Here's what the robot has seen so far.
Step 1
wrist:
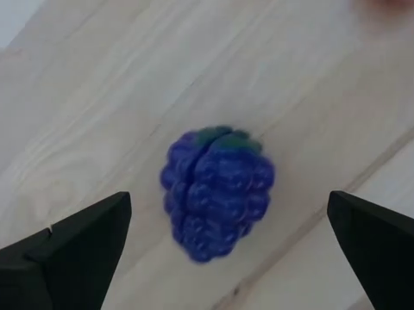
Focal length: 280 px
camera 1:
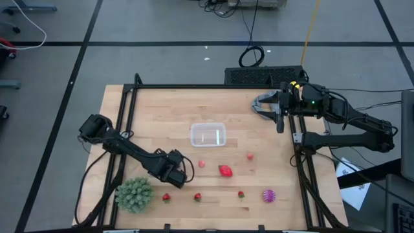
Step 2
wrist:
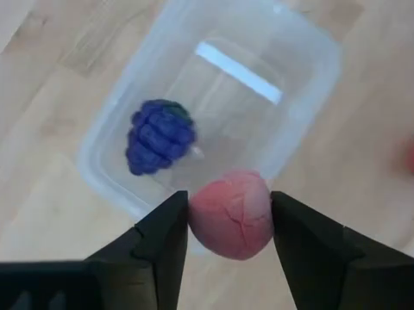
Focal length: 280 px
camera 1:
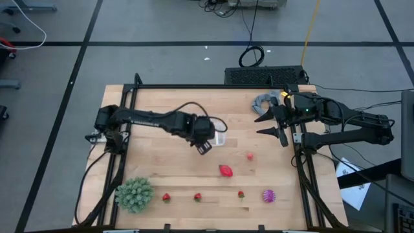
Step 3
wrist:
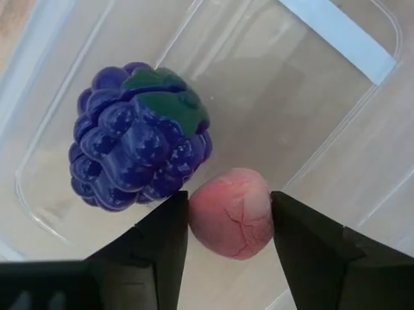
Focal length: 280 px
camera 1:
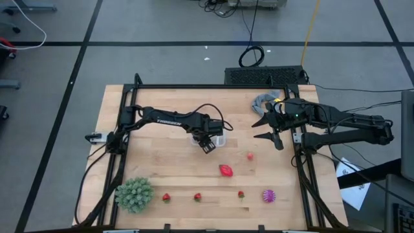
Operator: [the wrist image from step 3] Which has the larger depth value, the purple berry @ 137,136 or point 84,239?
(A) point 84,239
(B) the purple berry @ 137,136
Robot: A
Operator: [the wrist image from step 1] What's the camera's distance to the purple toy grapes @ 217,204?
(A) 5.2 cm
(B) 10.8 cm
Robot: B
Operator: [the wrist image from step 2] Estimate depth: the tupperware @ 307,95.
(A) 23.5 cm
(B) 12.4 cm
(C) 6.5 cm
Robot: A
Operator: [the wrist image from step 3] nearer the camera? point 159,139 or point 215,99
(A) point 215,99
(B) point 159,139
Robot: B
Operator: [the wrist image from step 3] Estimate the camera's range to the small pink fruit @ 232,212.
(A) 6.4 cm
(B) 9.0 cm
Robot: B
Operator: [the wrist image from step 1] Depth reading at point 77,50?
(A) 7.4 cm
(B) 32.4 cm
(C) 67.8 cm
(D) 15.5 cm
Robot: D
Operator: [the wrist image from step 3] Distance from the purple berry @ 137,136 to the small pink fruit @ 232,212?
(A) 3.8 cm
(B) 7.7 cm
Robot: A
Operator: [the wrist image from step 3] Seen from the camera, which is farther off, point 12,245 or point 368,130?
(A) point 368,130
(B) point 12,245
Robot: B
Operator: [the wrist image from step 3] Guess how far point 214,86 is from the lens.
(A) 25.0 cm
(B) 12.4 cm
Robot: B
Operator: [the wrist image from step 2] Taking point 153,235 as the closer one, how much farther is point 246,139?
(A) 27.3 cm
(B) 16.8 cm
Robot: B
